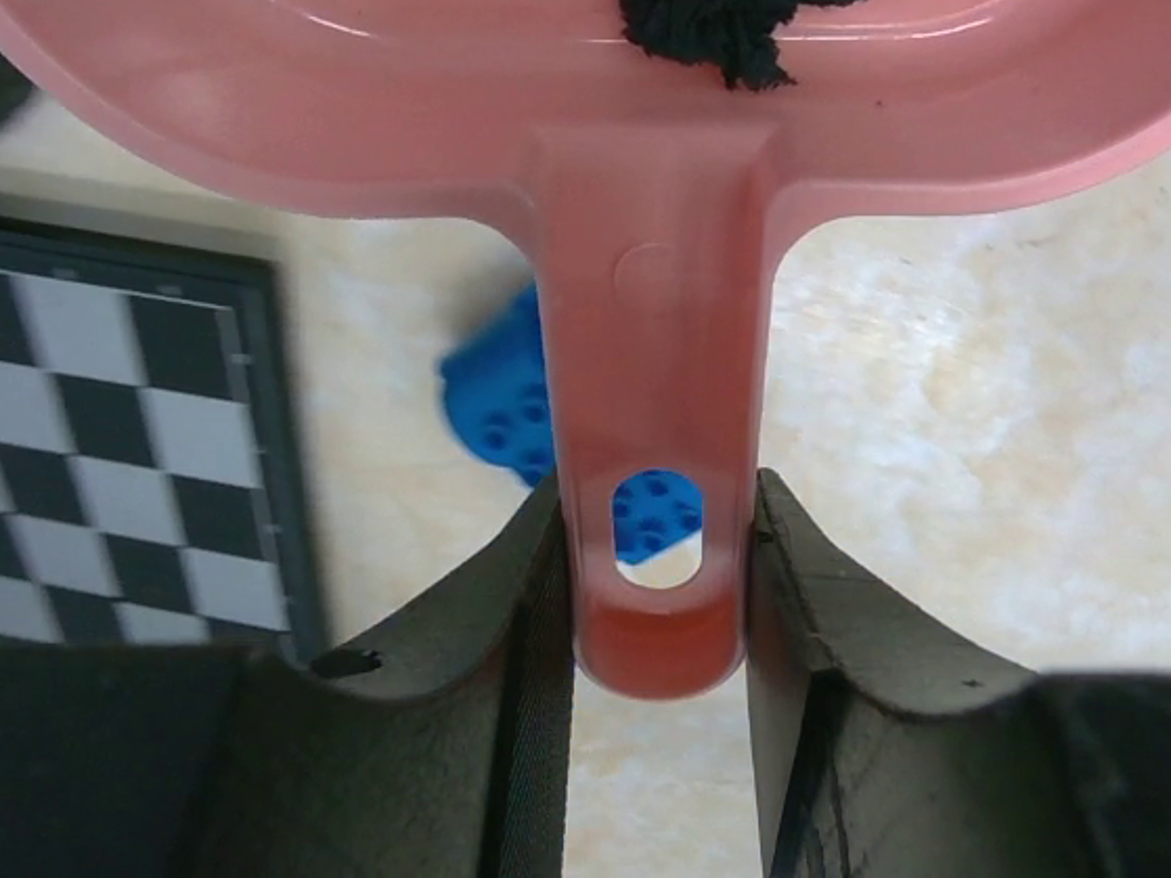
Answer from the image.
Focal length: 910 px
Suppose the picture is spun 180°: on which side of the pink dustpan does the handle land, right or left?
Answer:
left
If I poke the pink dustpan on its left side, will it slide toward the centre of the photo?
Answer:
yes
